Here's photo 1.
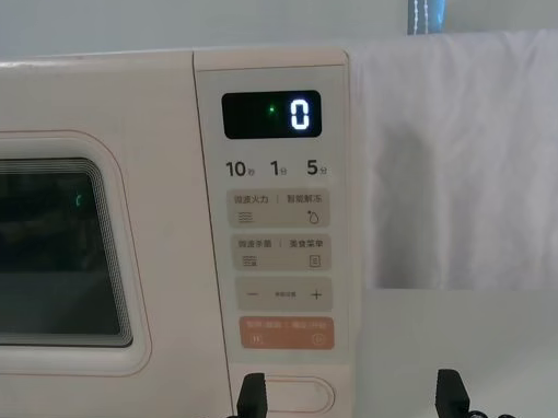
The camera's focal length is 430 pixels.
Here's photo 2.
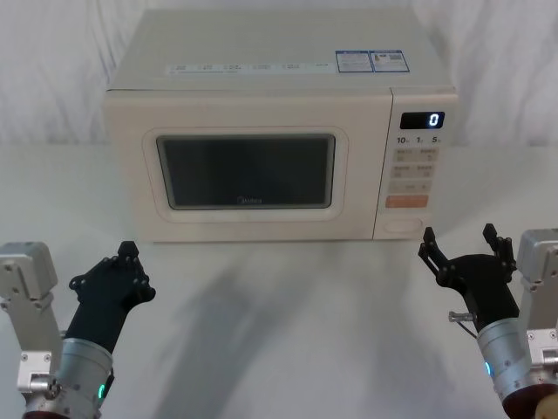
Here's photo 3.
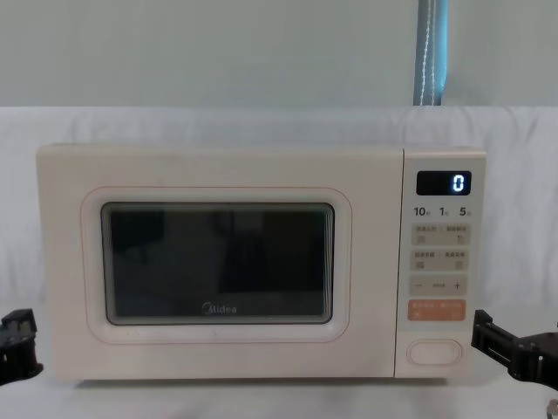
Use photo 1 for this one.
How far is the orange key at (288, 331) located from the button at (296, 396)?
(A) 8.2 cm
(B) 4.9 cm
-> B
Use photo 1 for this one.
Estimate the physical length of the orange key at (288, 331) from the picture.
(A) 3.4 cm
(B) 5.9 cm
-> B
